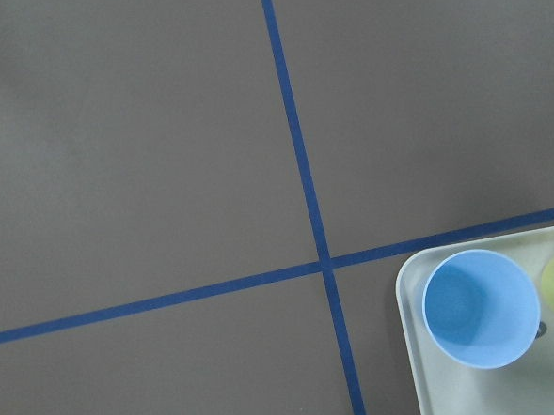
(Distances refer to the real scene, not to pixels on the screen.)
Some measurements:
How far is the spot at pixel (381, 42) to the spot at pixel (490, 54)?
10.1 centimeters
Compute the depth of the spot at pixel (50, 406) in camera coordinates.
38.9 centimeters
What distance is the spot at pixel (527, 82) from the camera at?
39.6 centimeters
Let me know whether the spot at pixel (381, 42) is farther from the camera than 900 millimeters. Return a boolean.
false
